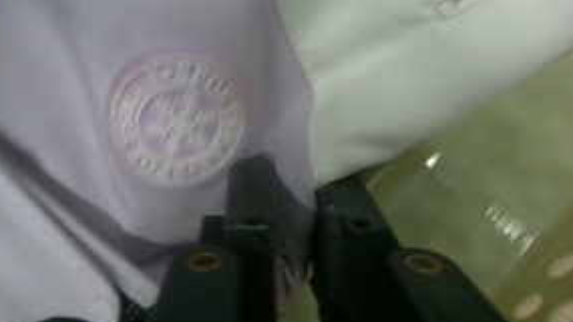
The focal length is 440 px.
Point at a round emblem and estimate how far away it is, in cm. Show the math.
Position in the image: (177, 113)
Endpoints: (177, 53), (177, 184)
Span in pixels = 184 - 53 = 131 px
Actual span ≈ 2.4 cm
Depth = focal length · actual span / span in pixels = 440 · 2.4 / 131 = 8.1 cm
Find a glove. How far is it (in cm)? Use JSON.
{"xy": [177, 53], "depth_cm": 8.1}
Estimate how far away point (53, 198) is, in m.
0.077
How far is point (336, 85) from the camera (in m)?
0.088
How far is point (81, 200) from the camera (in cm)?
8.0
